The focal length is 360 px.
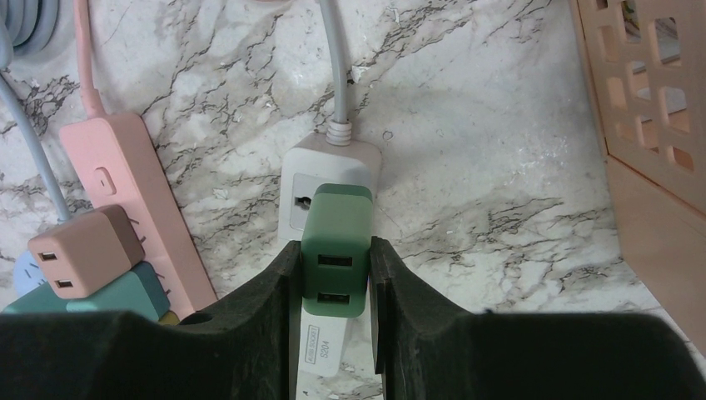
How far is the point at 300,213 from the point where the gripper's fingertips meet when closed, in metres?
0.057

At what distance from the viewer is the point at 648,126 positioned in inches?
5.20

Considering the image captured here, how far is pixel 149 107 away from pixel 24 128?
9.8cm

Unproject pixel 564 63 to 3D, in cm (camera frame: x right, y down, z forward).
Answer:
(9.9, -6.6, 17.1)

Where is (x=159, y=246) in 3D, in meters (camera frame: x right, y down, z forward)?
(-0.130, 0.029, 0.238)

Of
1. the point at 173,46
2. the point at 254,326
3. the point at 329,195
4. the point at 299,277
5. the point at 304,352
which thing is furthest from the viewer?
the point at 304,352

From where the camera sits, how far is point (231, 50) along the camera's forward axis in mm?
204

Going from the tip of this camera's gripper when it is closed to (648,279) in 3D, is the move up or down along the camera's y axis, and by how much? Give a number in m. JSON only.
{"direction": "down", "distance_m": 0.019}

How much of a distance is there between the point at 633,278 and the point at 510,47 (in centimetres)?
14.8

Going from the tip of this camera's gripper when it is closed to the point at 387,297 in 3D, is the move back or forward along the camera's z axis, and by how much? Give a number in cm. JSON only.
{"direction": "back", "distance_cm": 5.9}

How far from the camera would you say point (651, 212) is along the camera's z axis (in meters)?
0.144

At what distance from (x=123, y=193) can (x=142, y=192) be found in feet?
0.041

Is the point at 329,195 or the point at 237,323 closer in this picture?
the point at 237,323

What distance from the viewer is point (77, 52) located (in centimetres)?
21.9

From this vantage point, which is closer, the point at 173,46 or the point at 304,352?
the point at 173,46

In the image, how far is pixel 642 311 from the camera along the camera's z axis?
0.210m

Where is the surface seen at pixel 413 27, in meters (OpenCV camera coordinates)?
(0.029, -0.087, 0.179)

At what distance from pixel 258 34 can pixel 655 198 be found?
0.201 meters

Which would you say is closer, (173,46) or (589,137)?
(589,137)

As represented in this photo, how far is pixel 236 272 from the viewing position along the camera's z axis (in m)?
0.269

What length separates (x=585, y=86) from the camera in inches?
6.77

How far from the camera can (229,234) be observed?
10.10 inches

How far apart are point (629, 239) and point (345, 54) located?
17.4cm

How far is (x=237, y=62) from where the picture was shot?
206mm

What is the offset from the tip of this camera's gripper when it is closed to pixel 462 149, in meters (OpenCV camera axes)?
(0.065, -0.047, 0.048)

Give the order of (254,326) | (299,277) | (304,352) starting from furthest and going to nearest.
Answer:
(304,352), (299,277), (254,326)

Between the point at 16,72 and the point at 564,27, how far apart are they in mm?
337
